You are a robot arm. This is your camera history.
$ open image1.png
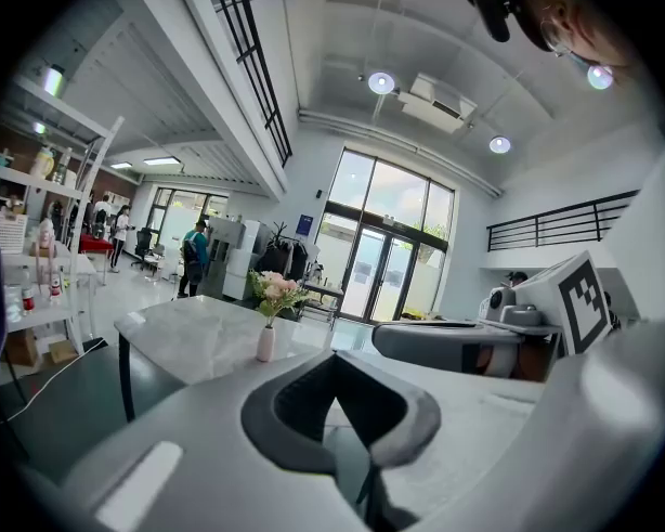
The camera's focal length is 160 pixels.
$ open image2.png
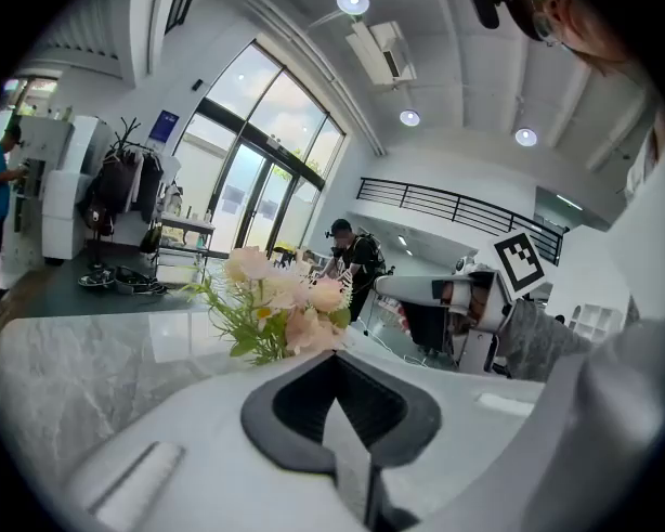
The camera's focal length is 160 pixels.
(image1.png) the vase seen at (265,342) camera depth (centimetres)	50
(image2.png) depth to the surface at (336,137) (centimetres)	409
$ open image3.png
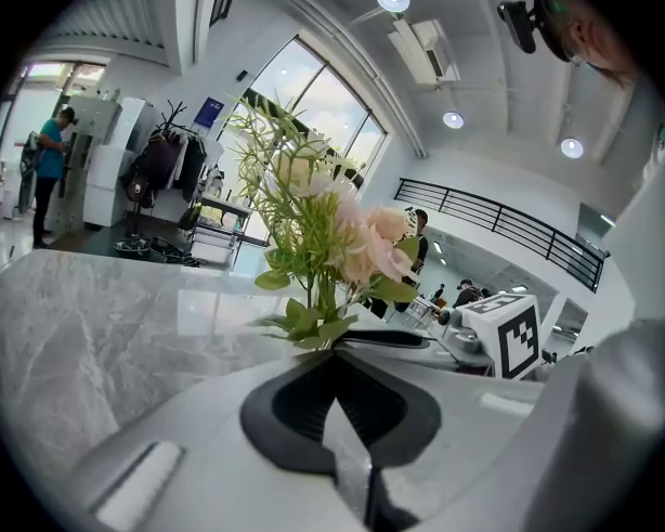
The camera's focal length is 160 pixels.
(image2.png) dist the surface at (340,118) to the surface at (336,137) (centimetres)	56
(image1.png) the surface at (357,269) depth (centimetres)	395
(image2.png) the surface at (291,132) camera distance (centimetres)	309
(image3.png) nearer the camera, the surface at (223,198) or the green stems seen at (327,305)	green stems seen at (327,305)
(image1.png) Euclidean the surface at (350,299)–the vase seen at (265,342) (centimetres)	355
